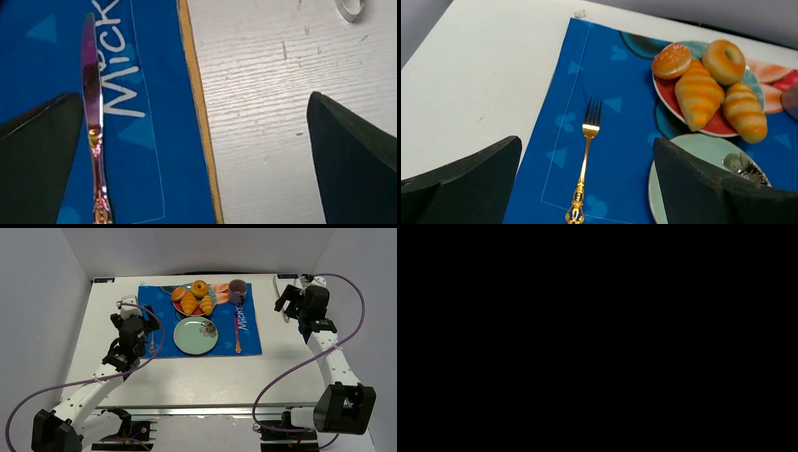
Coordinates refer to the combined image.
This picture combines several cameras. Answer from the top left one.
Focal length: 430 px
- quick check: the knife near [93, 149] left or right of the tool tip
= left
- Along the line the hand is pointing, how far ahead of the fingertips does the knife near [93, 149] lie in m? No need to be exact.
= 0.09
